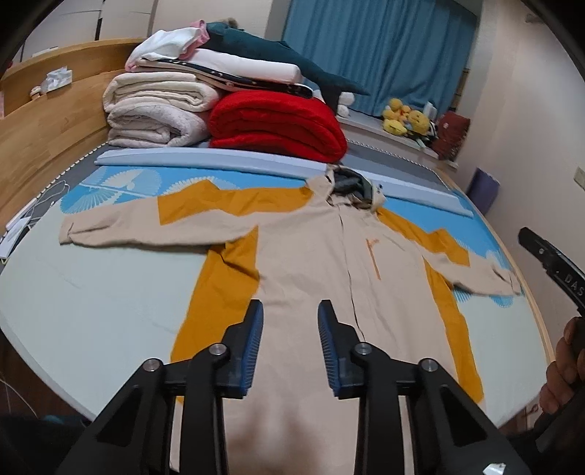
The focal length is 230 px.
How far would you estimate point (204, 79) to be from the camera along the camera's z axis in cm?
68.8

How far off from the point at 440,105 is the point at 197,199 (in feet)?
7.050

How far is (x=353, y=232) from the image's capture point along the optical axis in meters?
0.583

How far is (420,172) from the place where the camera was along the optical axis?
1.188 metres

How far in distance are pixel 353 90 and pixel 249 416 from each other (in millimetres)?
1141

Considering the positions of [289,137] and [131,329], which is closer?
[131,329]

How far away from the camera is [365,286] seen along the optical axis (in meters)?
0.457

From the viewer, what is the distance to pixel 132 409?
4.6 cm

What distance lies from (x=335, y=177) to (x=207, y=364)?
2.348 ft

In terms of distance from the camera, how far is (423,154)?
123.2 cm

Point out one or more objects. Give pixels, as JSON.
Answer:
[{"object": "wooden headboard", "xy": [48, 121]}]

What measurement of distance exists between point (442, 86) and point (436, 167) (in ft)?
3.124

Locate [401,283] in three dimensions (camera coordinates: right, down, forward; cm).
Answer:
(25.9, 8.3, 48.3)

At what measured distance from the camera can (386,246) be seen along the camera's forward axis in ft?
1.884

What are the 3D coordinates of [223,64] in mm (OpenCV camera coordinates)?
(-280, -761, 673)

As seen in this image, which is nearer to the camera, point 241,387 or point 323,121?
point 241,387

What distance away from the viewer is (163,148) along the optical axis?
73.4 cm
